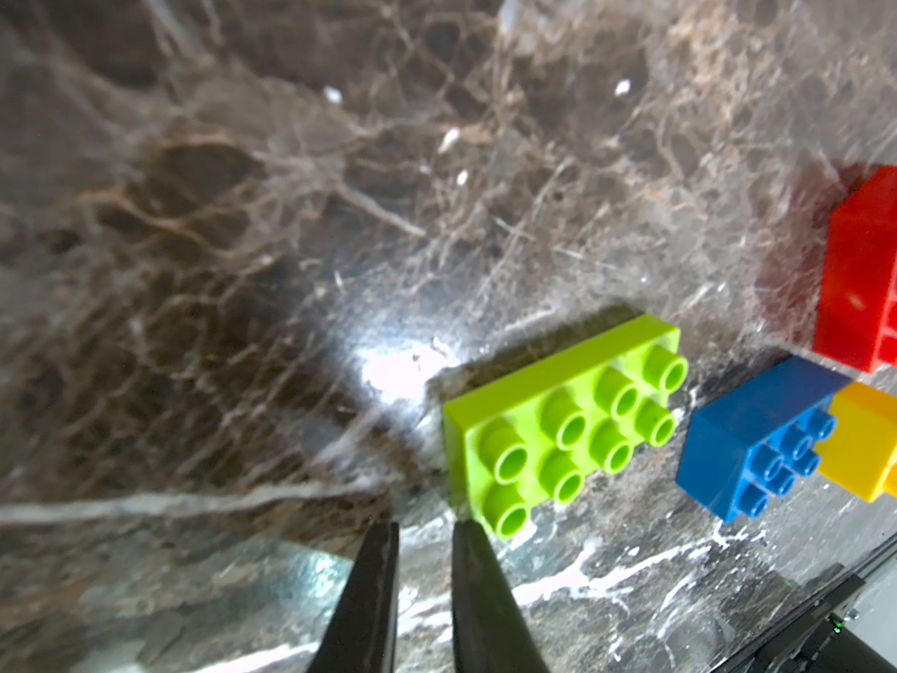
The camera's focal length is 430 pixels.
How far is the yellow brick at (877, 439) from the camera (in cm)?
13.9
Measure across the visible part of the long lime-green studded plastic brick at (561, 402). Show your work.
Actual size ≈ 3.1 cm
Edge pixels: (542, 359), (592, 473)
Size in pixels = √((592 - 542)² + (473 - 359)²) = 124 px
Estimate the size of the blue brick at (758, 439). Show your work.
Actual size ≈ 7.1 cm
Edge pixels: (688, 493), (844, 375)
Size in pixels = √((844 - 688)² + (493 - 375)²) = 196 px
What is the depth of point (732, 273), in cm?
12.8
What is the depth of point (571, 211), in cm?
8.9
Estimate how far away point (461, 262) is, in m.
0.081
